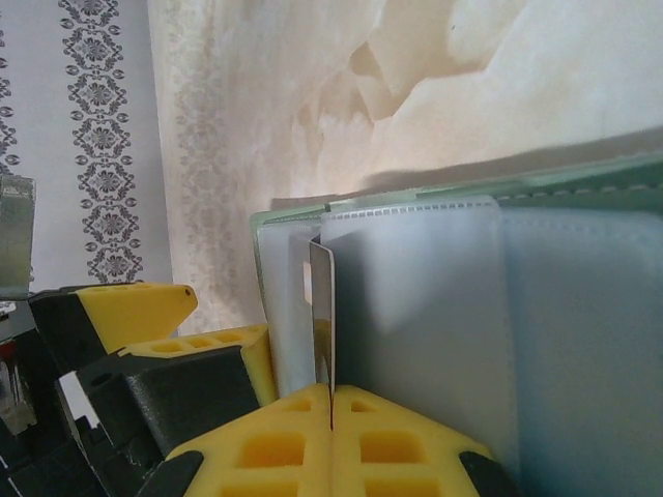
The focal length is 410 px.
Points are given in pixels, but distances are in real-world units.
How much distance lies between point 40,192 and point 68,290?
41.1cm

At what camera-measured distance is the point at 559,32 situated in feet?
0.18

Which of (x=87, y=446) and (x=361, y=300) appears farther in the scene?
(x=87, y=446)

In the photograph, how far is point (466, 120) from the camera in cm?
7.3

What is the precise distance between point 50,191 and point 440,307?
2.017ft

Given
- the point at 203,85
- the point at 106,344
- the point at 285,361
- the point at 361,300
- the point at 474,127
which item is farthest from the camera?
the point at 203,85

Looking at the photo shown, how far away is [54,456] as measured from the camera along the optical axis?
0.418 feet

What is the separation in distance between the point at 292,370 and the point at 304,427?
0.07 meters

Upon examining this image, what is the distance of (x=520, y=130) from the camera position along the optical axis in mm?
63

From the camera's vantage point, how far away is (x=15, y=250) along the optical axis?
0.444 ft

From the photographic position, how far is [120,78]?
1.860 feet

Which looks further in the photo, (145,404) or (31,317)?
(31,317)

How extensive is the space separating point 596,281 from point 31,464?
15.8cm

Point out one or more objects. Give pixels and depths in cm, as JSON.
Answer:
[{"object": "open card holder", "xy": [435, 300], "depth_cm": 7.9}]

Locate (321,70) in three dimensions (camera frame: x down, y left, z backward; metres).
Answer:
(-0.054, 0.003, -0.120)

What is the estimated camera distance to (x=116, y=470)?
0.408 ft

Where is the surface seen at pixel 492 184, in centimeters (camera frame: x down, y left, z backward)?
(-1.2, -2.7, -6.9)

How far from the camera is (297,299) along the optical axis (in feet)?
0.45
